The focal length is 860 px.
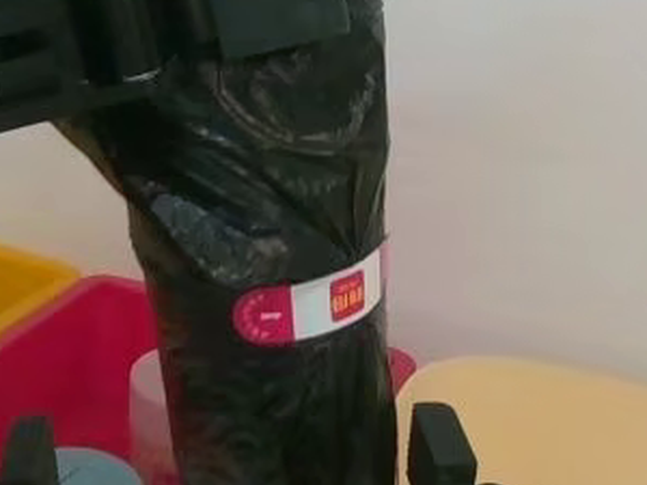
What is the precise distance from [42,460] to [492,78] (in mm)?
335

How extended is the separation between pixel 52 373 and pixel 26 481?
11.18 inches

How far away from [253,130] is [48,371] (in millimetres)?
333

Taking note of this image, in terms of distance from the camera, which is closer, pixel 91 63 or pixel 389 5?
pixel 91 63

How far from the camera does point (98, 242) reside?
530mm

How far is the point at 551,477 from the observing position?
41.5 cm

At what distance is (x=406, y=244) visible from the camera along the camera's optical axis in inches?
18.69

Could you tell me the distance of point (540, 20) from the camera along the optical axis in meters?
0.421

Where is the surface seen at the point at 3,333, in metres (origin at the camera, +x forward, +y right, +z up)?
(0.386, -0.151, -0.043)

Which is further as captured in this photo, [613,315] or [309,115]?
[613,315]

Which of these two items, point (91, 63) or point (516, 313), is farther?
point (516, 313)

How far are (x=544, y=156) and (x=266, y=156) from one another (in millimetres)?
342

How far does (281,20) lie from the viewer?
10.8 cm

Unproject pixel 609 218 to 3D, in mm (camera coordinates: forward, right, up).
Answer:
(442, 138, 12)

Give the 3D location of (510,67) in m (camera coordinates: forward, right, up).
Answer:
(0.432, 0.089, 0.085)

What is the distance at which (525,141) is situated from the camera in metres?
0.441

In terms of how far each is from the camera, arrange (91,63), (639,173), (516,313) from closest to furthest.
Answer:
(91,63)
(639,173)
(516,313)

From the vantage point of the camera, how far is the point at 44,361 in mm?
409

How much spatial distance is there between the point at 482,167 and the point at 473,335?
9.4 cm

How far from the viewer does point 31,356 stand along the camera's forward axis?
398 mm

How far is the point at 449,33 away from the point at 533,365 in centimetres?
16.5

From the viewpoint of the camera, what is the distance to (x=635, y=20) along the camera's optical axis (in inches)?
16.20

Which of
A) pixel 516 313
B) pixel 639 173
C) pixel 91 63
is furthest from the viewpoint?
pixel 516 313
